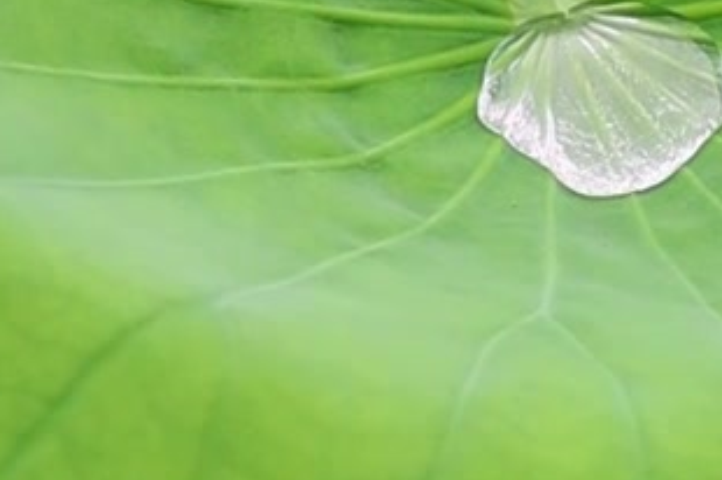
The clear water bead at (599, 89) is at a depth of 99.6 centimeters.
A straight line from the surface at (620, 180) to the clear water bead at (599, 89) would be 2.4 centimeters long.
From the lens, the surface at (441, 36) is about 100.9 centimeters away.
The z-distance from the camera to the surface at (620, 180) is 98.1 centimeters.
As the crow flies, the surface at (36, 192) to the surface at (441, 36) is 12.1 centimeters.
